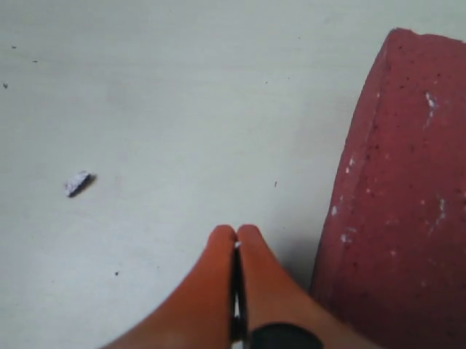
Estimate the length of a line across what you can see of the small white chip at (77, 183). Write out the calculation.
True size: about 1.5 cm
Endpoints: (65, 193), (91, 173)
Size in the image = sqrt((91 - 65)^2 + (193 - 173)^2) = 33 px
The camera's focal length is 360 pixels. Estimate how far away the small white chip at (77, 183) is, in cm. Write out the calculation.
Depth = focal length * true size / size in the image = 360 * 1.5 / 33 = 16.4 cm
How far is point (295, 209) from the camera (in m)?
0.167
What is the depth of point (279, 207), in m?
0.168
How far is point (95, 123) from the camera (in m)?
0.191
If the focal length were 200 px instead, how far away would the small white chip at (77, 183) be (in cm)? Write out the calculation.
Depth = focal length * true size / size in the image = 200 * 1.5 / 33 = 9.1 cm
